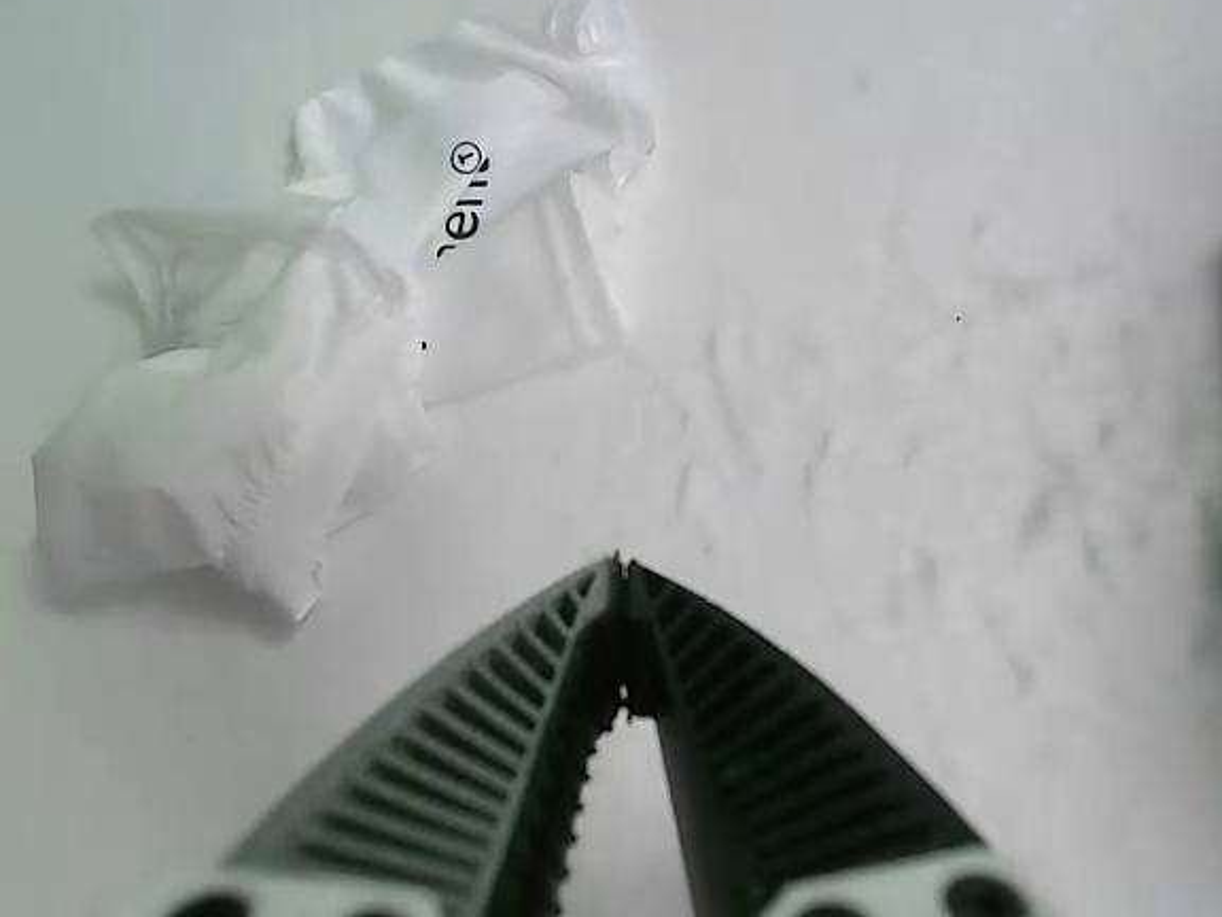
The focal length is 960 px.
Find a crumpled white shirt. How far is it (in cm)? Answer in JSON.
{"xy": [363, 304], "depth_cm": 31.9}
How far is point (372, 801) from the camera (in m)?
0.088
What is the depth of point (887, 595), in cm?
29.4
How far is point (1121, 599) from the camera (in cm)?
28.4
